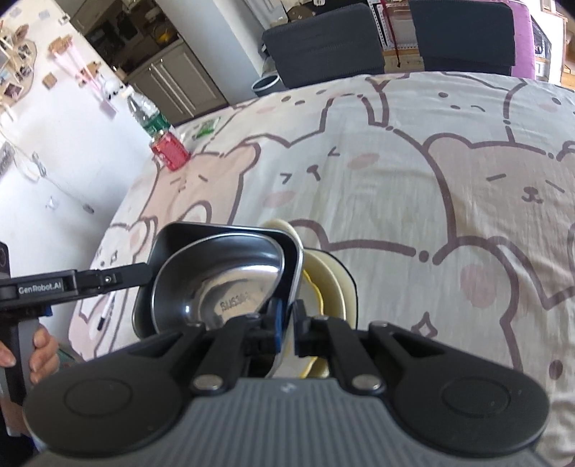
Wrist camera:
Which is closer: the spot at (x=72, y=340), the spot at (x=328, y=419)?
spot at (x=328, y=419)
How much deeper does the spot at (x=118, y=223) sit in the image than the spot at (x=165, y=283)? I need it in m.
0.437
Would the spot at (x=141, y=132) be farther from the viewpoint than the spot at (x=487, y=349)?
yes
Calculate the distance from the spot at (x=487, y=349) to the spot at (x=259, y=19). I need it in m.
2.737
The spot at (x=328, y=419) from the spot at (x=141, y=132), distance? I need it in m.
1.460
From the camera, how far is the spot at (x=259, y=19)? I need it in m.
1.806
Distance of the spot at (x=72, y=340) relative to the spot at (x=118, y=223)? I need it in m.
0.343
